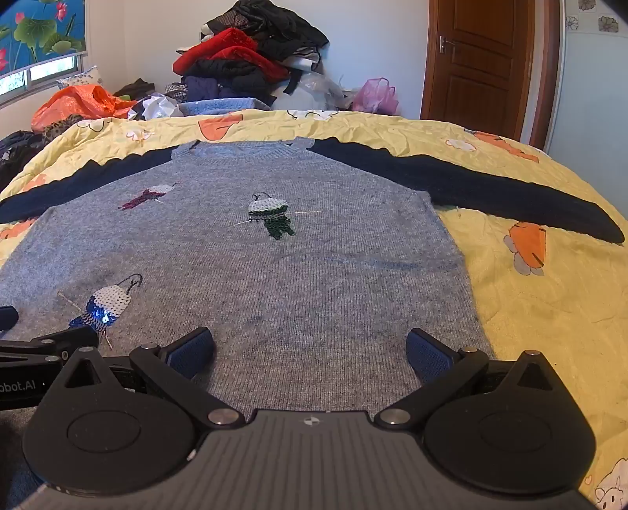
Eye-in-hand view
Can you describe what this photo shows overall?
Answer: A grey sweater with dark sleeves and sequined decorations is spread out on a bed with a yellow patterned cover. Black gripper jaws reach in from the bottom of the view. Behind the bed there is a pile of clothes and bags, along with a brown door.
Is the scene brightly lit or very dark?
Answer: Fairly brightly lit
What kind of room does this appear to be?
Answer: A bedroom
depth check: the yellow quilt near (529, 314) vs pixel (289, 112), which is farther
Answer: pixel (289, 112)
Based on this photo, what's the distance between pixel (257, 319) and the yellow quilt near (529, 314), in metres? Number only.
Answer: 0.175
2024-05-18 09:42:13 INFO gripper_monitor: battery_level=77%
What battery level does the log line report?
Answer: 77%
